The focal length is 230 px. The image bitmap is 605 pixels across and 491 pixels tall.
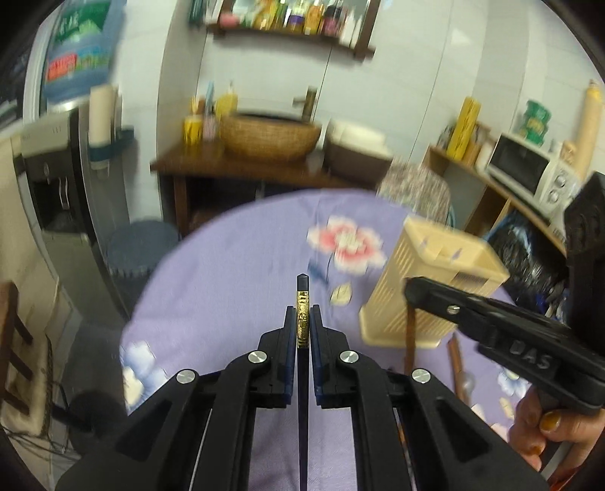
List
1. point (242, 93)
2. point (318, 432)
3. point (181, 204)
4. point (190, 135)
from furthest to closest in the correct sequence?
point (242, 93) > point (190, 135) > point (181, 204) > point (318, 432)

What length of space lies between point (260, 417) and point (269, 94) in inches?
45.33

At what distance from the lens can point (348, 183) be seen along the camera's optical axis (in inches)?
29.01

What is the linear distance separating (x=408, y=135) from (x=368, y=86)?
0.357 m

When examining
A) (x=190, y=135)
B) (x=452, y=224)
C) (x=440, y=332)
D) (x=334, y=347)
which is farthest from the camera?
(x=452, y=224)

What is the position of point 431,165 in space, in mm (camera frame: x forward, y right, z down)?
(1171, 772, -528)

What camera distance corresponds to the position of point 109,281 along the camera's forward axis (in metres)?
0.617

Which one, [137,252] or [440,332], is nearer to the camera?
[440,332]

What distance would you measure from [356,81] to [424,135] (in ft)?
1.632

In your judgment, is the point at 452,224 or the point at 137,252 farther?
the point at 452,224

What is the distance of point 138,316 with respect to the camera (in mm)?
229

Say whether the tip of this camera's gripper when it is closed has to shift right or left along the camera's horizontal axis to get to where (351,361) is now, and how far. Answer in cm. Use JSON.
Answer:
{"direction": "right", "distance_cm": 1.7}

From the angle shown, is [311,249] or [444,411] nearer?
[444,411]

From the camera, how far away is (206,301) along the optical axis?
276mm

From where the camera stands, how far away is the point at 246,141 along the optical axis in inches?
26.09

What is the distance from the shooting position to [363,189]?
29.81 inches

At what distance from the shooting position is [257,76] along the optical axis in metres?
0.819

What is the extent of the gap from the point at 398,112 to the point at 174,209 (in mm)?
1180

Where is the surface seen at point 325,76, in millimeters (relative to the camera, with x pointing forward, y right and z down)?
(850, 105, -831)

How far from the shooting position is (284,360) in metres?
0.078

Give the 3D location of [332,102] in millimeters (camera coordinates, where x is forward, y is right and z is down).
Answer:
(941, 141, -729)

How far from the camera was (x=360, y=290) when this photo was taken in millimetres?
351

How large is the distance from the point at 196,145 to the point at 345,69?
76.6 centimetres

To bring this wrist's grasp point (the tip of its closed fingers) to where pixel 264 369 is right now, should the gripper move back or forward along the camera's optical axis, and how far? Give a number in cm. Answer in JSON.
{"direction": "back", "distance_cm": 5.6}

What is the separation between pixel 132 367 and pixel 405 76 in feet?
4.661

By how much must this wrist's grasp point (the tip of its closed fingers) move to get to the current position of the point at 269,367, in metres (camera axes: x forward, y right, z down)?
(-0.055, -0.012, 0.006)

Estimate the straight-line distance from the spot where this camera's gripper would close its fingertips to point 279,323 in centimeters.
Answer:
15.8
